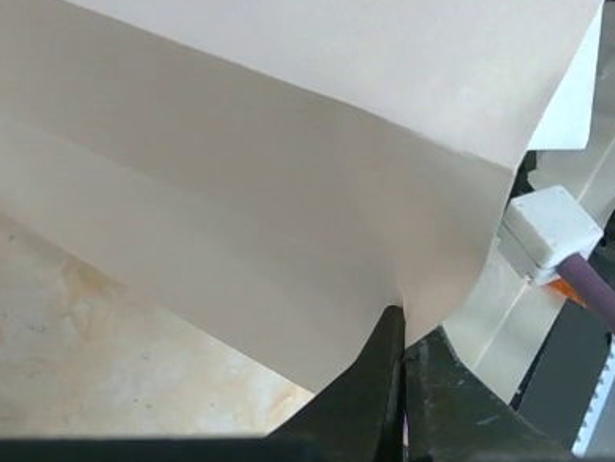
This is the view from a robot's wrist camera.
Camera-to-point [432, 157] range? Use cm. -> Close to 10.6 centimetres.
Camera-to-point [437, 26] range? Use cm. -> Close to 11.1 centimetres.
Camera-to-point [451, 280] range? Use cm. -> Close to 12.1 centimetres.
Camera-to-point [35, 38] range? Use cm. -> Close to 14.8 centimetres.
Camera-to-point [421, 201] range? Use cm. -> Close to 11.4 centimetres.
